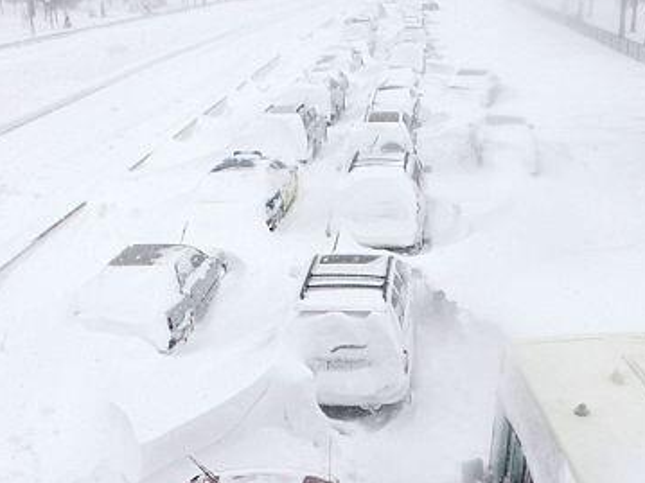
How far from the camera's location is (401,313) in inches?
380

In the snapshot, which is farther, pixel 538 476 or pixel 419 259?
pixel 419 259

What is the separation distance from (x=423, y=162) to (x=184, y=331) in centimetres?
960

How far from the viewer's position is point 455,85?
2988cm

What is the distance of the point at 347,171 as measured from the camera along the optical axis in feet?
53.3

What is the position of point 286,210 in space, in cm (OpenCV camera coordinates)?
(-71, -62, 1631)

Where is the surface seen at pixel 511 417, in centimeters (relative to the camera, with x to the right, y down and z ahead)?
(134, 126, 547)

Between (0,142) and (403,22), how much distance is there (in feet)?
115

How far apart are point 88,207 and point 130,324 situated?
7661 mm

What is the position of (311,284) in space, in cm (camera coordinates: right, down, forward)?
(-12, 52, 961)

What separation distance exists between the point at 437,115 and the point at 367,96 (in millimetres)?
5716

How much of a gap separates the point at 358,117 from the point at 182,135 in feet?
19.1

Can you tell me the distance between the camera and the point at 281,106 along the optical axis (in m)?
22.4

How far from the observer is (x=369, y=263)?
33.3ft

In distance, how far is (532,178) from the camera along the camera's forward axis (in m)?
17.8

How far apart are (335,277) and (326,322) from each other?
952mm

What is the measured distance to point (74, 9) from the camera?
72.2 metres

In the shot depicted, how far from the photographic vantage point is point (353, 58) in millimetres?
35904

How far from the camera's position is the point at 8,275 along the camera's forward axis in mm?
14741
